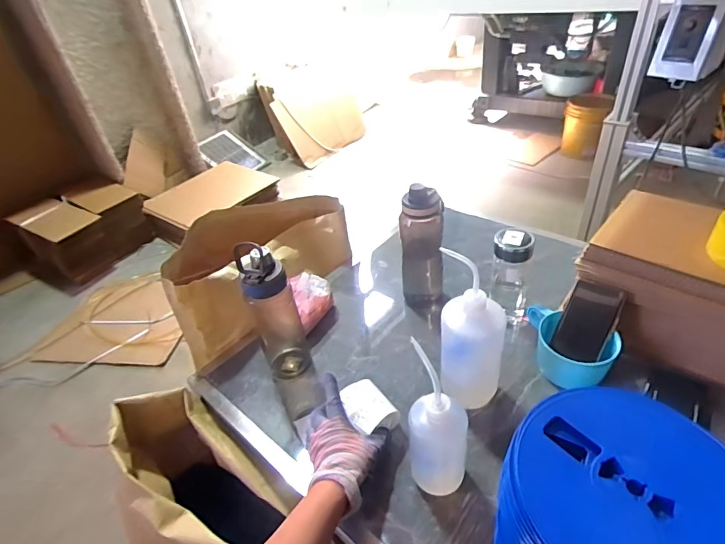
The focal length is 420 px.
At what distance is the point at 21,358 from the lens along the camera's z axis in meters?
1.193

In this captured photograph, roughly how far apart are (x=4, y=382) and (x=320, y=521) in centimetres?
118.3

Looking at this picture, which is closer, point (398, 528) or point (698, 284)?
point (398, 528)

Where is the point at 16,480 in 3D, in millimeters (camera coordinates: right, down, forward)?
(-767, 462, 931)

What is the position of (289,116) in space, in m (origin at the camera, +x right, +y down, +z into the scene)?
(-0.394, -0.840, 2.274)

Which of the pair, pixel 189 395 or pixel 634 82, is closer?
pixel 189 395

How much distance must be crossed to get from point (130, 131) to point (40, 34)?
0.551 meters

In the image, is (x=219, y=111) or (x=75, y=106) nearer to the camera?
(x=75, y=106)

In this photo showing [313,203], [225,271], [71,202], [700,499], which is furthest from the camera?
[71,202]

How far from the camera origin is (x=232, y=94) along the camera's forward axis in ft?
7.568

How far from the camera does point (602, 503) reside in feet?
1.103

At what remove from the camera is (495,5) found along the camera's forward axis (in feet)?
6.257

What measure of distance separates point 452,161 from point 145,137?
148.6cm

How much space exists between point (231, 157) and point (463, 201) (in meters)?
1.186

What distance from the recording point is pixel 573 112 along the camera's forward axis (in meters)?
2.084

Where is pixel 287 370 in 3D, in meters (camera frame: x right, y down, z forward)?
(-0.130, 0.170, 0.730)

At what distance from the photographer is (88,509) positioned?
94.4cm

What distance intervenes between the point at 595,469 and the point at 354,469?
10.89 inches

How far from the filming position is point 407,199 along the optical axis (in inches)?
27.95

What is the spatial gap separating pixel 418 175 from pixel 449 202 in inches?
12.97

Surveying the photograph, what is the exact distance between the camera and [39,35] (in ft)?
5.740

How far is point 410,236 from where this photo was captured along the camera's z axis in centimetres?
73.1

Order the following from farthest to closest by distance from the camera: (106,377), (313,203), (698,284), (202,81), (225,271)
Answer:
(202,81) → (106,377) → (313,203) → (225,271) → (698,284)
